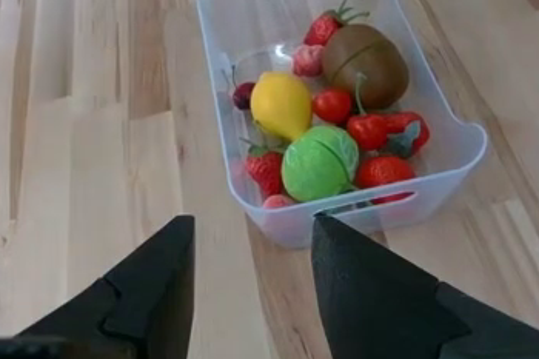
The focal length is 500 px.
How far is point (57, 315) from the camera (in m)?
0.06
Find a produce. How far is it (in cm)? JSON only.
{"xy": [322, 153], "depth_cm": 30.3}
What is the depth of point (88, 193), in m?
0.39
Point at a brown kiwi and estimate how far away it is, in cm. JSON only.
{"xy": [359, 50], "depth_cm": 33.3}
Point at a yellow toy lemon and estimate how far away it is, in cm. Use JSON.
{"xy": [281, 94], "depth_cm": 34.5}
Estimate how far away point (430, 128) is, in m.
0.35
